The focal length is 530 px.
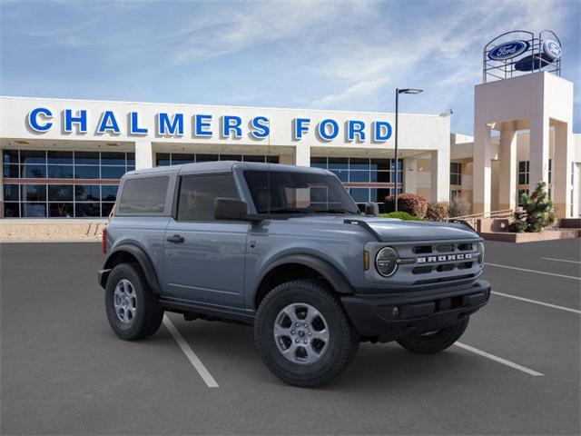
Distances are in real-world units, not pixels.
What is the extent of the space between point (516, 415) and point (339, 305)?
1.58 metres

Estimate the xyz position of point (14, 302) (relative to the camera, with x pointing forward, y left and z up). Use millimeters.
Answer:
(8602, 4471, -1377)

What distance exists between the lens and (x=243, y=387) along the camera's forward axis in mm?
4637

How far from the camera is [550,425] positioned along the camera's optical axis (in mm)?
3881

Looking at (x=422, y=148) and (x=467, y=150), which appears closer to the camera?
(x=422, y=148)

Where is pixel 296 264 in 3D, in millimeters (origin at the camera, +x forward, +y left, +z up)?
(4859, -54, -429)

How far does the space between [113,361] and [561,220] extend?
31.7 metres

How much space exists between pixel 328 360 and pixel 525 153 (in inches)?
1820

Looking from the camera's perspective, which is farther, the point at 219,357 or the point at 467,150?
the point at 467,150

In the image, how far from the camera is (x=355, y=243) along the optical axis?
14.4 feet

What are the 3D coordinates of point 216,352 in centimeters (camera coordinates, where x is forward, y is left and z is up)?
(575, 80, -146)

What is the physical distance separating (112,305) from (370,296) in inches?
141

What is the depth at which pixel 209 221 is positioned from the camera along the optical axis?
5.59 meters

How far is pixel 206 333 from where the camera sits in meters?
6.63

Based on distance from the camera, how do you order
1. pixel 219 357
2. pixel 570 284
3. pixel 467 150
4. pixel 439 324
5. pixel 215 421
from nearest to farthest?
pixel 215 421
pixel 439 324
pixel 219 357
pixel 570 284
pixel 467 150

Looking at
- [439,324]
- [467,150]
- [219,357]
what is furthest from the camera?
[467,150]

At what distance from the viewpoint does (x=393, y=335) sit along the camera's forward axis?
14.4 feet

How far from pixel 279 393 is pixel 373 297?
3.80ft

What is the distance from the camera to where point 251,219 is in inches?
197

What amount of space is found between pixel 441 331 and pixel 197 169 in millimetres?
3191

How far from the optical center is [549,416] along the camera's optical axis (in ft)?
13.3

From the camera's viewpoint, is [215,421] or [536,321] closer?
[215,421]

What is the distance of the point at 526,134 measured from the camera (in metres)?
45.7
